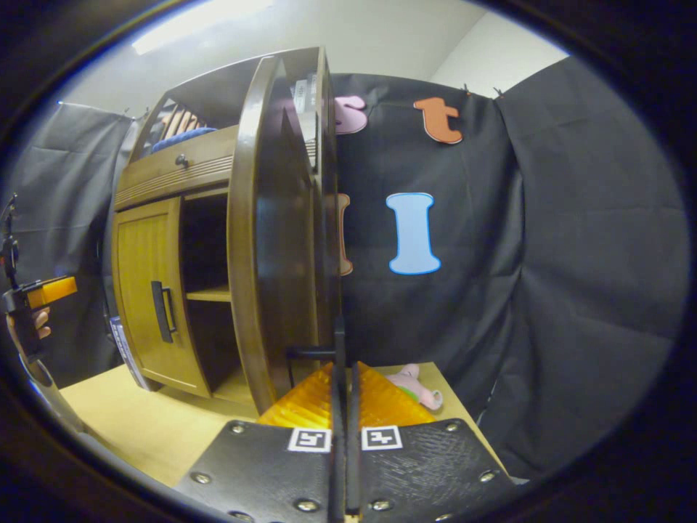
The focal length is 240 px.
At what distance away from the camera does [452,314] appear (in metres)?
0.741

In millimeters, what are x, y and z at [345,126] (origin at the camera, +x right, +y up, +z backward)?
(-10, 575, -741)

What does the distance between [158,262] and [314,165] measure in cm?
36.1

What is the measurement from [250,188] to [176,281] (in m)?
0.369

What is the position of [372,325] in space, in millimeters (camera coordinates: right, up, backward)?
(84, -246, -767)

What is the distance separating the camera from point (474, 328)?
733 mm

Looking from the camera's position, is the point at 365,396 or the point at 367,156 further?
the point at 367,156

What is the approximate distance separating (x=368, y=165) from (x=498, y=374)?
3.548 ft

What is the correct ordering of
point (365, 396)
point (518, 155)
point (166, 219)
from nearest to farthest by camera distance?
point (365, 396)
point (166, 219)
point (518, 155)

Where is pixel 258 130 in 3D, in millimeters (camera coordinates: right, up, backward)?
(-52, 88, -110)

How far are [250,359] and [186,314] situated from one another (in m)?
0.361

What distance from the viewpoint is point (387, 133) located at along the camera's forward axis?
74.0cm

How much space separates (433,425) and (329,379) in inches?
2.60

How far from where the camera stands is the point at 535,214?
1.958 ft

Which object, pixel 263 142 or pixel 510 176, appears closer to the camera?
pixel 263 142

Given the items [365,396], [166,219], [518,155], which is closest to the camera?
[365,396]

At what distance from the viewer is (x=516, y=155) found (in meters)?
0.637

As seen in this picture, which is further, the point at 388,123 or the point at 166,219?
the point at 388,123

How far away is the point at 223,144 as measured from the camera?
1.160ft

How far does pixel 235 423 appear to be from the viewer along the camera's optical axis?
5.8 centimetres

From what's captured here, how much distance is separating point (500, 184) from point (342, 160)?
58.9cm

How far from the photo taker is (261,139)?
0.113 meters

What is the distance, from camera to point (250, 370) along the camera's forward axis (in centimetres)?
11.5
